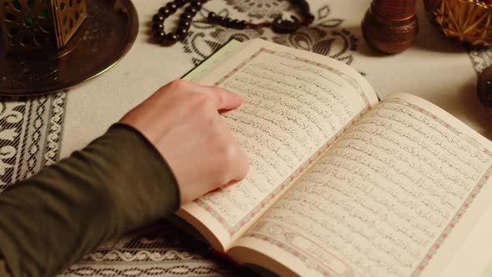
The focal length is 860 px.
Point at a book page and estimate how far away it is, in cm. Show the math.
Position in the image: (276, 128)
Endpoints: (208, 238), (321, 56)
Apparent size = sqrt((321 - 208)**2 + (238 - 56)**2) = 214 px
Physical size ~ 16.0 cm
Depth = focal length * physical size / apparent size = 860 * 16.0 / 214 = 64.3 cm
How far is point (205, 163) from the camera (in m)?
0.572
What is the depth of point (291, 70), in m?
0.676
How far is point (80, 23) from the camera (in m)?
0.755
